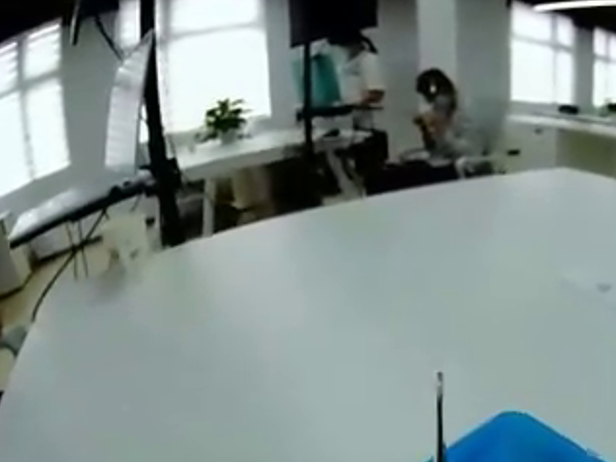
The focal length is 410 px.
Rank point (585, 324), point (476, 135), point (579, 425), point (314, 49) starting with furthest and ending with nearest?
point (476, 135), point (314, 49), point (585, 324), point (579, 425)

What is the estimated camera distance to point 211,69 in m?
4.118

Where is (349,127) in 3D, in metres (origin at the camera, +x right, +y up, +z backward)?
(0.220, 0.608, -2.380)

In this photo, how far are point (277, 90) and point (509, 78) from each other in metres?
2.487

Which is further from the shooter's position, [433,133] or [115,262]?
[433,133]

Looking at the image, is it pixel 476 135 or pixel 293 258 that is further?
pixel 476 135

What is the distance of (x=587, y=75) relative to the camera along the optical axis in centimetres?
450.6

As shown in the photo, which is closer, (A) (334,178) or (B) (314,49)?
(B) (314,49)

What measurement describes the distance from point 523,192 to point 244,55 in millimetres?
4101

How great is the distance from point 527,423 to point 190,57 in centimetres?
456.7

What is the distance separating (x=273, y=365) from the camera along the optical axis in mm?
300

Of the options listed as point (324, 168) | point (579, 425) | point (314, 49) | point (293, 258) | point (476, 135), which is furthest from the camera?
point (324, 168)

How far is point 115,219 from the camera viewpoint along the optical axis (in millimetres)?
539

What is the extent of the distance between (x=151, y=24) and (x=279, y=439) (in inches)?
31.21

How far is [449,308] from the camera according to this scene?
0.334 m

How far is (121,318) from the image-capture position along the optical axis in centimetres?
43.0

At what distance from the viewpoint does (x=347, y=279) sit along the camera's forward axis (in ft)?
1.379

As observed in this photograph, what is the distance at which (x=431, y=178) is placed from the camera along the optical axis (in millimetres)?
2063

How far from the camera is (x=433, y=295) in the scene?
36.0 cm

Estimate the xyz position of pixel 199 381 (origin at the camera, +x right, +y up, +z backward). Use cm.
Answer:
(-8.8, -10.8, -29.6)

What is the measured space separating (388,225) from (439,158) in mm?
1693

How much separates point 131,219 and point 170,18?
4.214 m

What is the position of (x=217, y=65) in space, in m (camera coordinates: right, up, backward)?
(-1.060, 1.759, -4.122)
